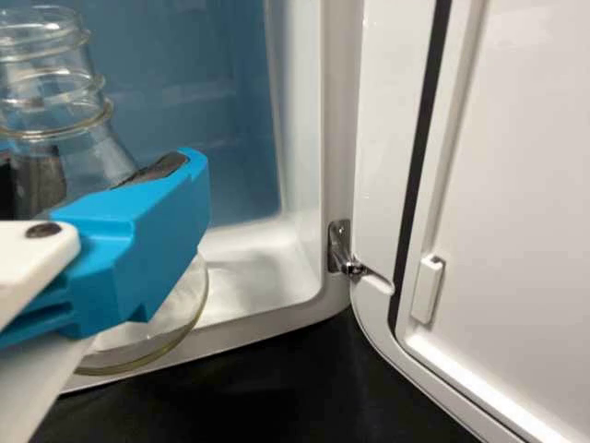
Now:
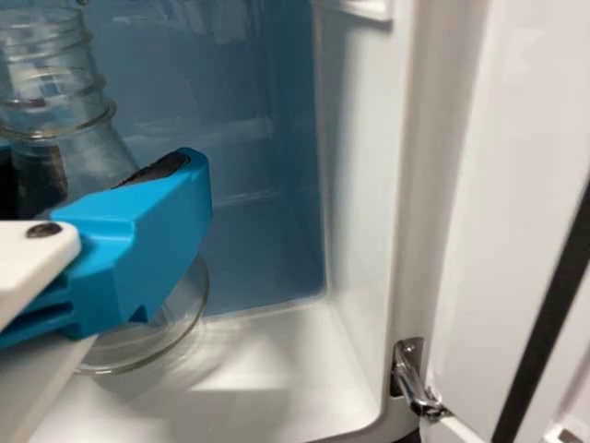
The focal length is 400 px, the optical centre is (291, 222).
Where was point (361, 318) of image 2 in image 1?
[307, 217]
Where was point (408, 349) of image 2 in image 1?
[339, 230]
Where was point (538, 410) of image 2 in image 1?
[414, 242]
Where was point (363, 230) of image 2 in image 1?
[305, 141]
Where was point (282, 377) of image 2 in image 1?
[247, 273]
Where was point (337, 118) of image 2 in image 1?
[285, 55]
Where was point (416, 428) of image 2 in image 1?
[348, 299]
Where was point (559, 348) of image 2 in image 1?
[420, 191]
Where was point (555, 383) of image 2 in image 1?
[421, 218]
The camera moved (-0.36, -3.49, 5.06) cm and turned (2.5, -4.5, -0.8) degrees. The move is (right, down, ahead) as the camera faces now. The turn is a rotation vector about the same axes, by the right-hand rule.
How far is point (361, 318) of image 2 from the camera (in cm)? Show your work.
Match in image 1: (307, 217)
Lens distortion: small
Corrected for the turn = (307, 217) rotated by (-2.5, 4.5, 0.8) degrees = (339, 235)
Disparity in y = 235 − 318 = -83 px
Pixels from centre = 235 − 222 = 13 px
Depth = (focal length × move down − pixels from centre × move ahead) / disparity = (400 × (-3.49) − 13 × 5.06) / (-83) = (-1396 − 65.78) / (-83) = -1461.78 / (-83) = 17.6 cm
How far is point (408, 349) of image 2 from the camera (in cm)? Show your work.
Match in image 1: (339, 230)
Lens distortion: small
Corrected for the turn = (339, 230) rotated by (-2.5, 4.5, 0.8) degrees = (371, 249)
Disparity in y = 249 − 349 = -100 px
Pixels from centre = 249 − 222 = 27 px
Depth = (focal length × move down − pixels from centre × move ahead) / disparity = (400 × (-3.49) − 27 × 5.06) / (-100) = (-1396 − 136.62) / (-100) = -1532.62 / (-100) = 15.3 cm
